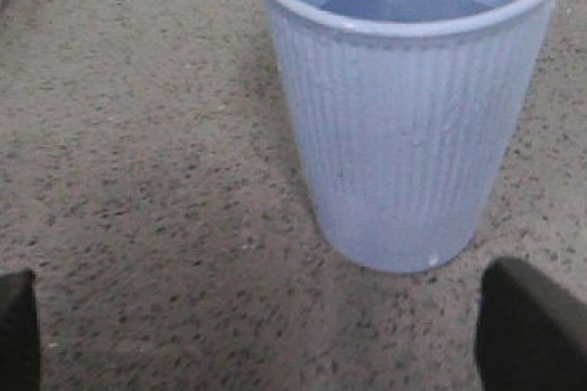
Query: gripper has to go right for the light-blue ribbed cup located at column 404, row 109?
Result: Yes
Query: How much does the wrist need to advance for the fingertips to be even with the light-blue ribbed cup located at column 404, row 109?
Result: 0.082 m
